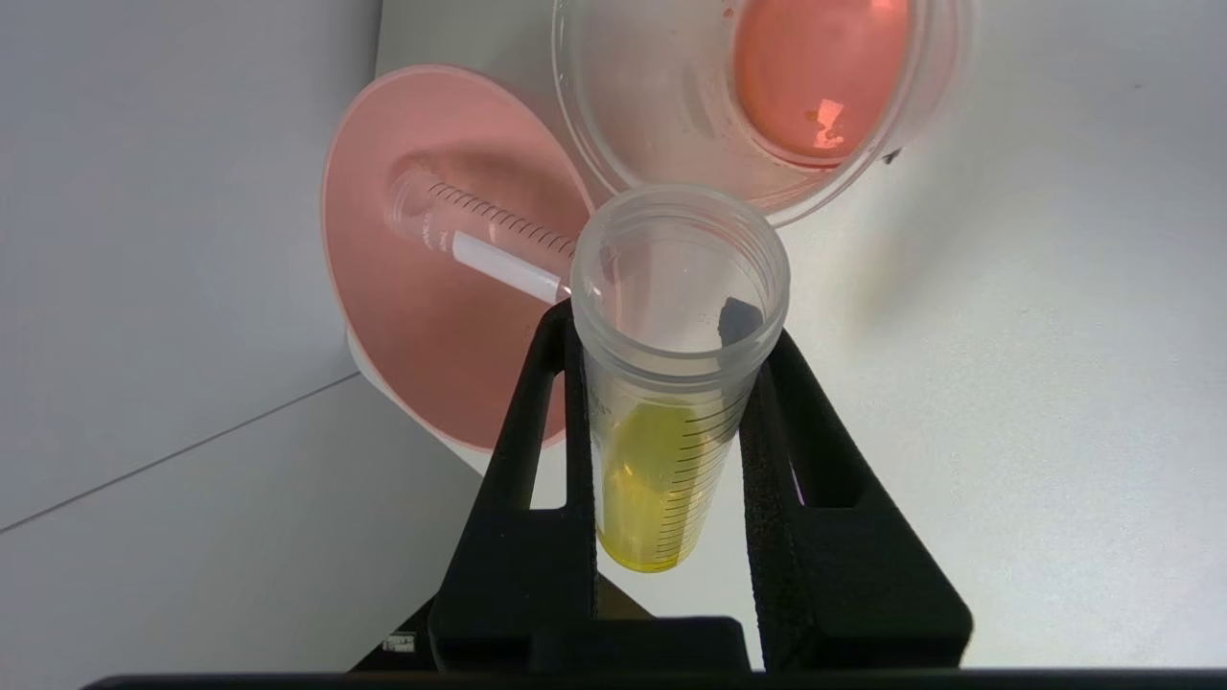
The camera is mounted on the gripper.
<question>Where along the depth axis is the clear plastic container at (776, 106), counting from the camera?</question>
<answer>Somewhere near 0.224 metres.</answer>
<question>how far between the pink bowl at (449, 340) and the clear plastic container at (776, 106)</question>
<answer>It comes to 0.180 metres.</answer>
